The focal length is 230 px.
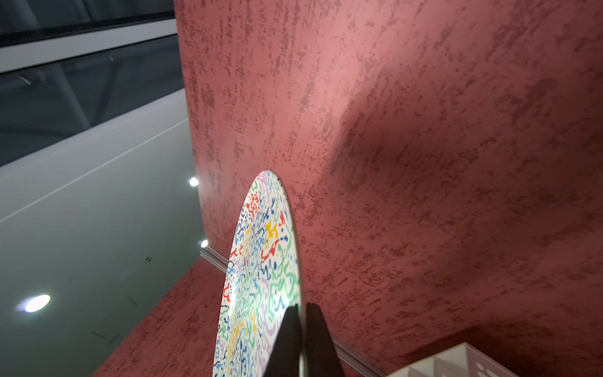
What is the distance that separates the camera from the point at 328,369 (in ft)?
0.208

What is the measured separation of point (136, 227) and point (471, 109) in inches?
101.28

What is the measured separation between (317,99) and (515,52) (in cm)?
21.0

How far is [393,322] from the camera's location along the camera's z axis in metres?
0.572

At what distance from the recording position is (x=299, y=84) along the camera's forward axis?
1.069 feet

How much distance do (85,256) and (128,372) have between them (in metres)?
1.629

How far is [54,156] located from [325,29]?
179.1 centimetres

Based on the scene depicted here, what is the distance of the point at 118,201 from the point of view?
5.963 ft

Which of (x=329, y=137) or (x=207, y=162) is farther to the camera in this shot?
(x=207, y=162)

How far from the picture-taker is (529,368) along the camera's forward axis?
17.37 inches

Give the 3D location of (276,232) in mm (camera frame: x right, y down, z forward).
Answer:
(-17, 27, 152)

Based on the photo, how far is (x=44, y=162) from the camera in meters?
1.274

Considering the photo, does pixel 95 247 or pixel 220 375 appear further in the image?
pixel 95 247

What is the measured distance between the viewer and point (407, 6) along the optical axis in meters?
0.228

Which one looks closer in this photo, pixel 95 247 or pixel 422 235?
pixel 422 235

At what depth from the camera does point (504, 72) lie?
0.731 ft

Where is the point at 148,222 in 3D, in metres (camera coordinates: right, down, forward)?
(-1.518, 0.312, 2.228)

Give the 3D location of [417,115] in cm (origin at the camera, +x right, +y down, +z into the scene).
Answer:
(14.2, -8.3, 27.9)

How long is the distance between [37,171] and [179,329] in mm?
1310

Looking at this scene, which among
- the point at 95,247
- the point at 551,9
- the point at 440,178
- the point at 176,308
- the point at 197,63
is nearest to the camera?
the point at 551,9

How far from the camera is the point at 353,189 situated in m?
0.387

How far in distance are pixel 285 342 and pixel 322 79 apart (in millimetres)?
301

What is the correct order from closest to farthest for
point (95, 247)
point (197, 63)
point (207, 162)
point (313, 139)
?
point (313, 139) < point (197, 63) < point (207, 162) < point (95, 247)
